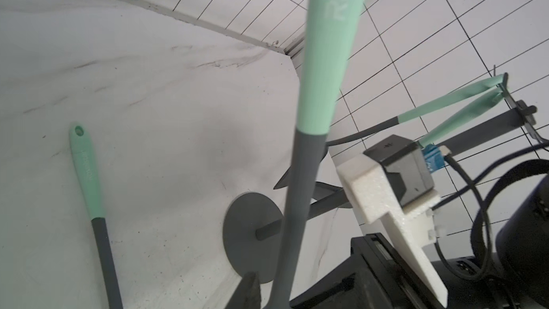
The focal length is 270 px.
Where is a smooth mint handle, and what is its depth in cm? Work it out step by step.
Location: (82, 147)
Edges: (76, 124), (96, 217)
Size in pixels = sqrt((96 - 76)^2 + (217 - 124)^2) = 95 px
Actual size ≈ 10.7 cm
Distance = focal length * actual size / size in pixels = 270 * 10.7 / 95 = 30.4 cm
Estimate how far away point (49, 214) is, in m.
0.267
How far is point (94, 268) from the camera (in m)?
0.277
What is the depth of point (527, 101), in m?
0.551
